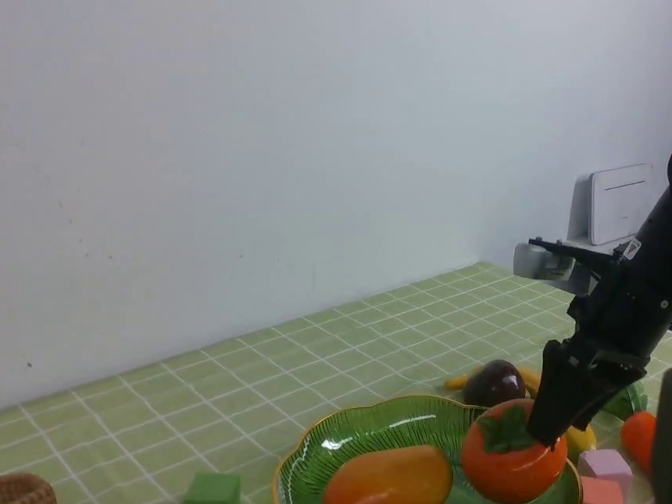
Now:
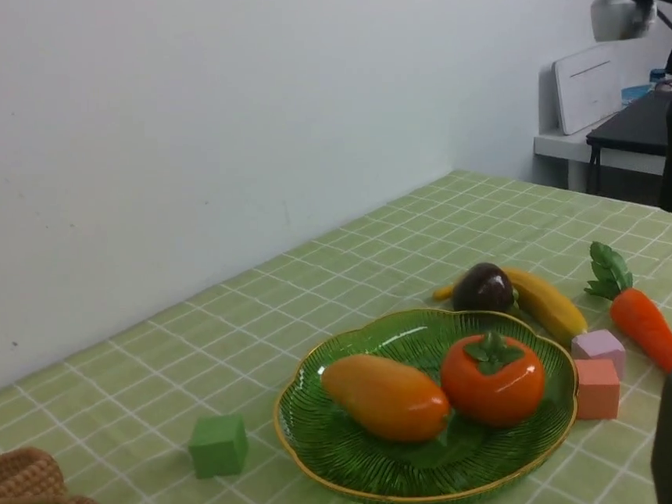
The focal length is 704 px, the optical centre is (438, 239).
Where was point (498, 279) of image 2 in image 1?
[512, 379]
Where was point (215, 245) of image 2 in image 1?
[239, 299]
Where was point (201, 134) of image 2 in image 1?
[248, 191]
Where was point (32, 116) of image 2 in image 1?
[96, 150]
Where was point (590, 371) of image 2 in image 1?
[595, 490]
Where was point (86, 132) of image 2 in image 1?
[142, 172]
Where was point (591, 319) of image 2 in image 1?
[600, 436]
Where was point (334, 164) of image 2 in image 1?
[366, 238]
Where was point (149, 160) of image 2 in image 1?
[195, 208]
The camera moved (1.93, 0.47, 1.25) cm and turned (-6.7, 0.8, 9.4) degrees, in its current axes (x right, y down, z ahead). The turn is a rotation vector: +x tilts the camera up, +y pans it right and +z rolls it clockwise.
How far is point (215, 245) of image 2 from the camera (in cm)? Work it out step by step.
Match in image 1: (239, 299)
Lens distortion: small
Corrected for the turn = (239, 299) rotated by (6.7, -0.8, -9.4) degrees = (235, 249)
Parallax in x = 235 - 215 = 20 px
Pixels from centre = 235 - 438 = -203 px
Depth = (focal length × move right - pixels from centre × move ahead) / parallax = (704 × 1.93 - (-203) × 1.25) / 20 = (1358.72 - (-253.75)) / 20 = 1612.47 / 20 = 80.6 cm
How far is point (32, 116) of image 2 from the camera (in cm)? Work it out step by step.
Match in image 1: (96, 150)
Lens distortion: small
Corrected for the turn = (96, 150) rotated by (6.7, -0.8, -9.4) degrees = (61, 124)
Parallax in x = 61 - 32 = 29 px
Pixels from centre = 61 - 438 = -377 px
Depth = (focal length × move right - pixels from centre × move ahead) / parallax = (704 × 1.93 - (-377) × 1.25) / 29 = (1358.72 - (-471.25)) / 29 = 1829.97 / 29 = 63.1 cm
